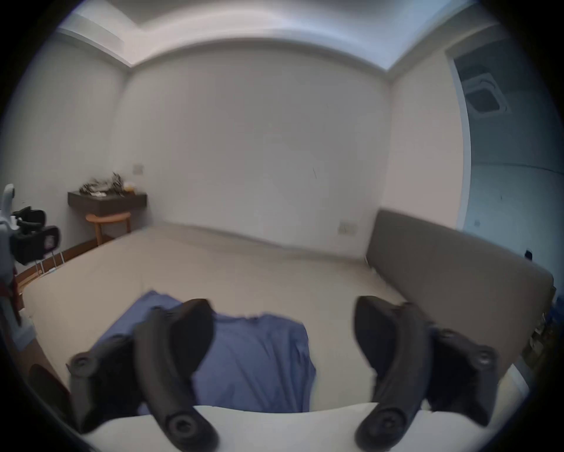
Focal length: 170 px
Question: Range to the point at [340, 156]?
[A] 2.6 meters
[B] 1.3 meters
[C] 5.2 meters
[D] 0.7 meters
Answer: [B] 1.3 meters

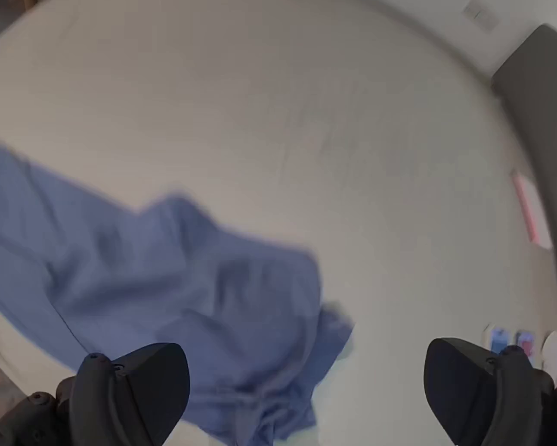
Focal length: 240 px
Question: Range to the point at [384, 175]?
[A] 0.3 meters
[B] 0.2 meters
[C] 0.6 meters
[D] 1.3 meters
Answer: [A] 0.3 meters

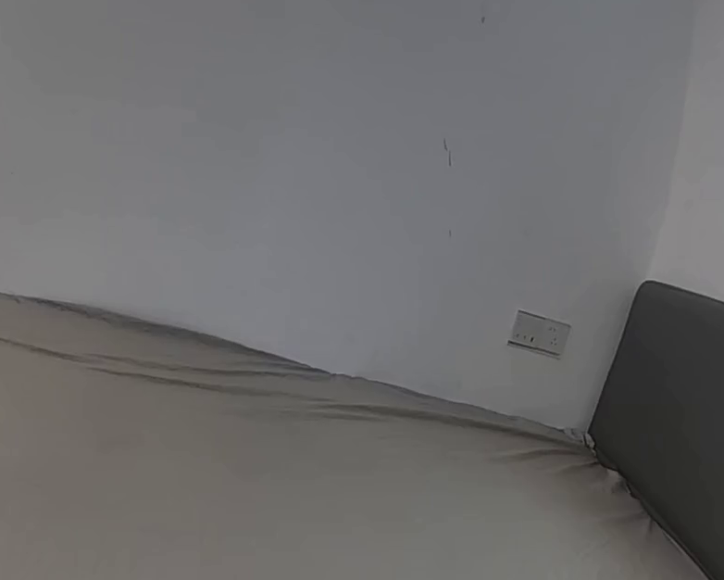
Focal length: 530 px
Question: Range to the point at [311, 464]?
[A] 0.9 meters
[B] 0.5 meters
[C] 1.5 meters
[D] 0.3 meters
Answer: [A] 0.9 meters

